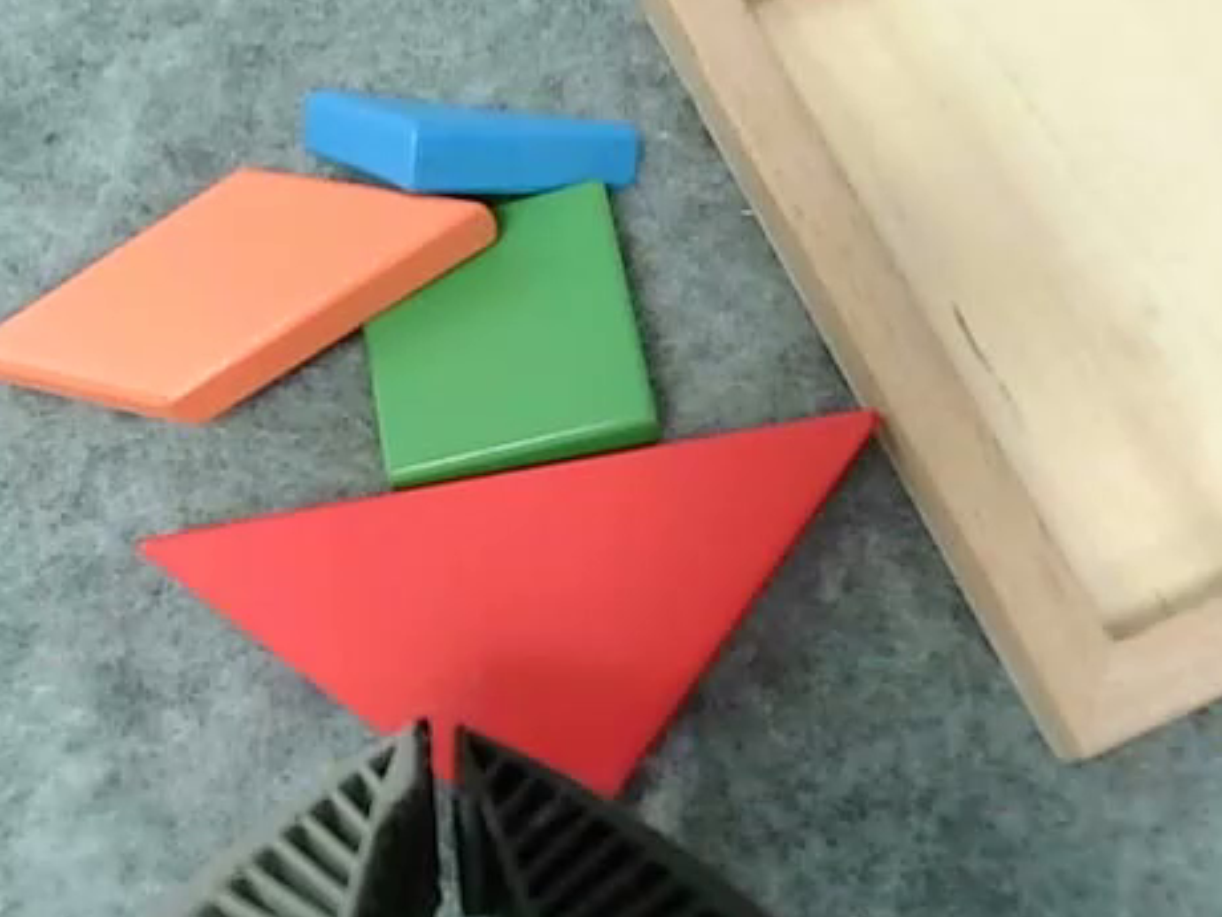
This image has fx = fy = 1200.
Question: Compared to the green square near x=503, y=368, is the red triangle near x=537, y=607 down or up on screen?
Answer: down

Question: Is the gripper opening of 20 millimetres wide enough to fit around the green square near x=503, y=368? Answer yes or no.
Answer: no

